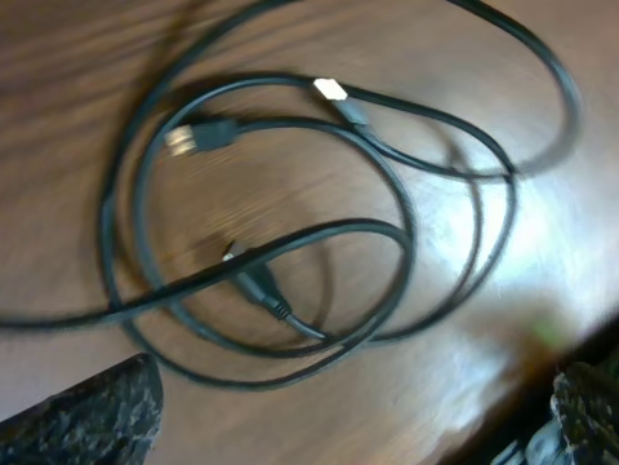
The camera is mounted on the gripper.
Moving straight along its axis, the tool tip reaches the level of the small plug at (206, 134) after 13 centimetres.
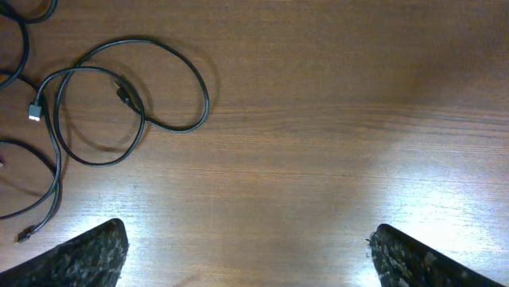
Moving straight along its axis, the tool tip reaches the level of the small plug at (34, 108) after 27 centimetres.
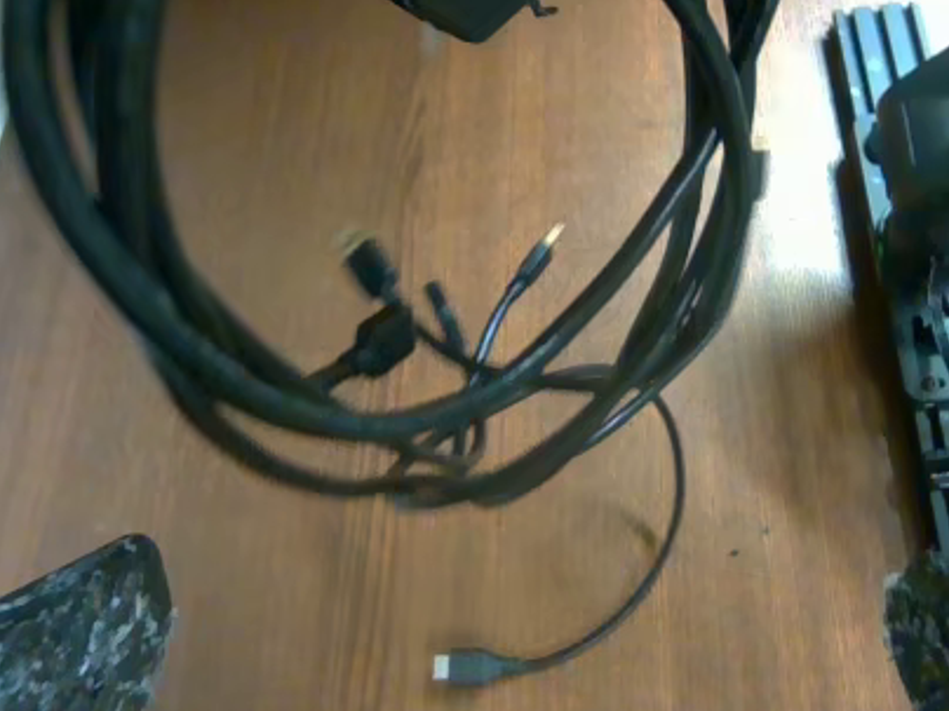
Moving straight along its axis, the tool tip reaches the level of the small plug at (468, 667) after 24 centimetres.
